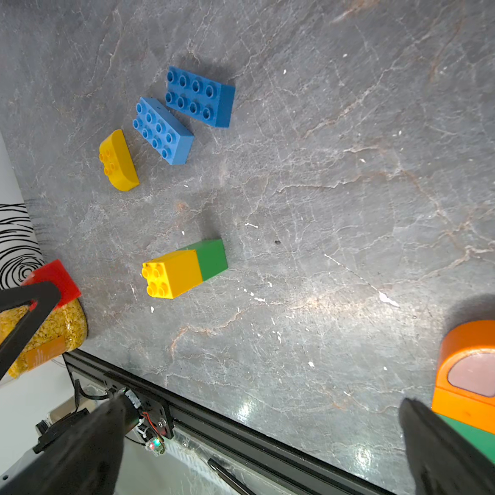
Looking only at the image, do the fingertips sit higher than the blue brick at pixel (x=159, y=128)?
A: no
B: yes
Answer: A
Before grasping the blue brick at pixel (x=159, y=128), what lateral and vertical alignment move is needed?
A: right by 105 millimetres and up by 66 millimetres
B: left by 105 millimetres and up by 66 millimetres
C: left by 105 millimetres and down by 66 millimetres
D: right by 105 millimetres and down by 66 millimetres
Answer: B
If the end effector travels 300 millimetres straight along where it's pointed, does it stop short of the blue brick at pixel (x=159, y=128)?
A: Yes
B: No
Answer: B
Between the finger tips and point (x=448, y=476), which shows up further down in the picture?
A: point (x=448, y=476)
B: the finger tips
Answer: A
